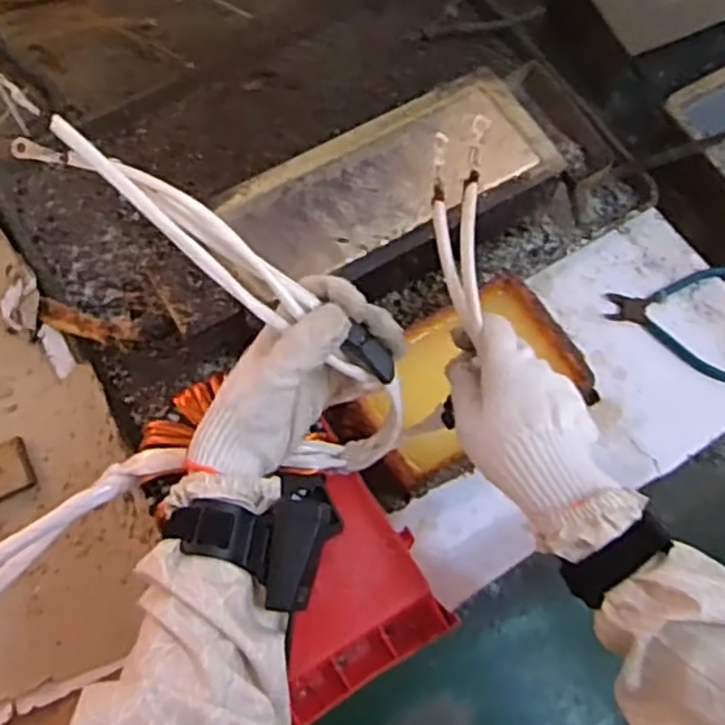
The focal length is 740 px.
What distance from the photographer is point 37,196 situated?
0.799m

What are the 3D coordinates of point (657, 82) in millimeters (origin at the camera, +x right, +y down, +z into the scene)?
(355, -334, 921)

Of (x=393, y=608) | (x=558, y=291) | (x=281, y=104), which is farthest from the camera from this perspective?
(x=281, y=104)

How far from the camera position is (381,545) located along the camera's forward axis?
0.539 m

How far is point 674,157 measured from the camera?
78.6cm

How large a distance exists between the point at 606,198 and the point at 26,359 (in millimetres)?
631

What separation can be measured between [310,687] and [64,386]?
374 mm

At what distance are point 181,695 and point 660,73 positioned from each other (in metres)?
0.876

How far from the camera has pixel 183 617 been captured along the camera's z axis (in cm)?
41.6

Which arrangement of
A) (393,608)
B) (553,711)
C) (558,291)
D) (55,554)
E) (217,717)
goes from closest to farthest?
(217,717), (393,608), (55,554), (558,291), (553,711)

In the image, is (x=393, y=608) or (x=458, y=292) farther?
(x=393, y=608)

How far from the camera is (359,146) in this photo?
736 mm

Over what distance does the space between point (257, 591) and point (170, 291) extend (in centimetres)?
32.2

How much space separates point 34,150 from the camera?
17.65 inches

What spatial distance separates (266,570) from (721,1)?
0.781 metres

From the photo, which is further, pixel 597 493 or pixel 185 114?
pixel 185 114

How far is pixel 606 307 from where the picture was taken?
771 millimetres

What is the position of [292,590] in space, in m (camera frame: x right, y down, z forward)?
(-0.043, 0.141, 0.445)

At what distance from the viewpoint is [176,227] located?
1.483ft

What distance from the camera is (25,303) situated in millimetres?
703

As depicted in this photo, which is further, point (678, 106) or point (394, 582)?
point (678, 106)

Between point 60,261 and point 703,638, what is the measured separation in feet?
2.212

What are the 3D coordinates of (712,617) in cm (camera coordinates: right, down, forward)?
(17.8, 13.0, 36.9)
